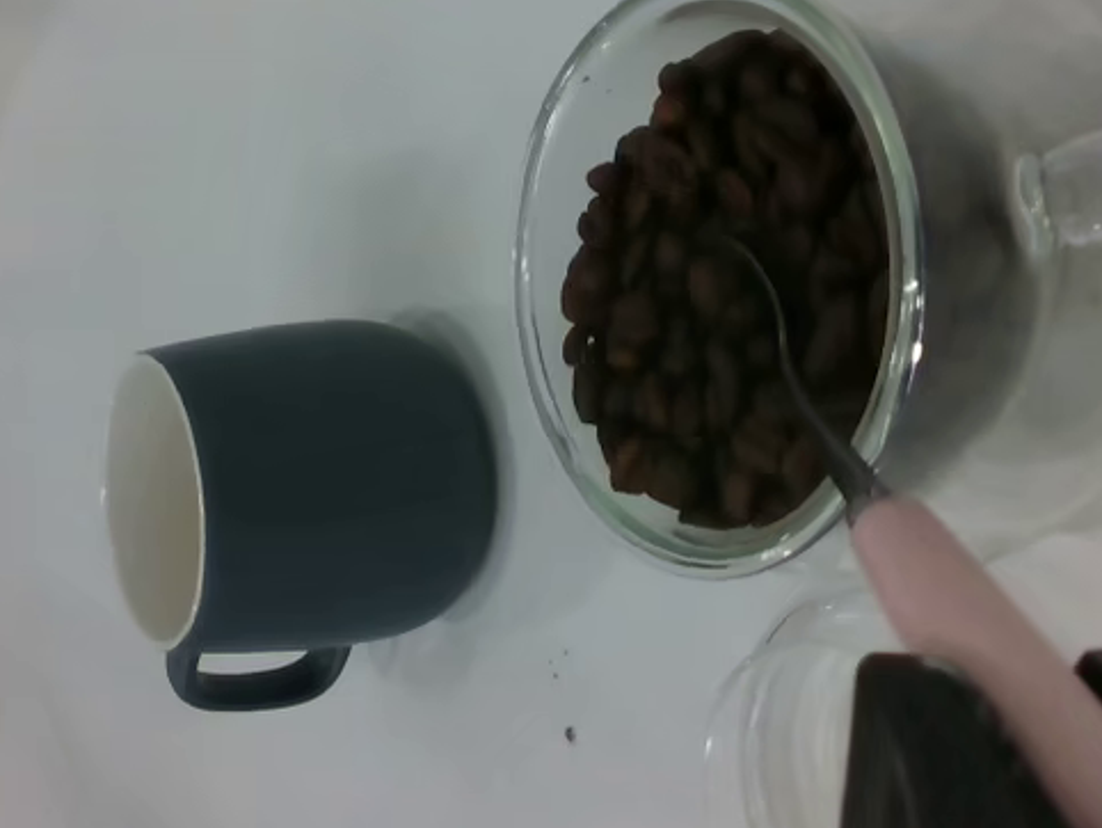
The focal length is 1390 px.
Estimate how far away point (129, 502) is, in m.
0.391
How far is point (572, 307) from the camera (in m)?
0.233
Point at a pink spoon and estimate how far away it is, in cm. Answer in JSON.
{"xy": [977, 602], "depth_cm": 12.2}
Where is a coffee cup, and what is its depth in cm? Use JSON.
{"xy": [721, 273], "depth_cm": 21.1}
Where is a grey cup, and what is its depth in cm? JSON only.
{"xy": [312, 481], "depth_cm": 35.3}
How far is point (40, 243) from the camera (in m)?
0.753
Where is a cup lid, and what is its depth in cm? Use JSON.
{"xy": [783, 751], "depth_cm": 30.3}
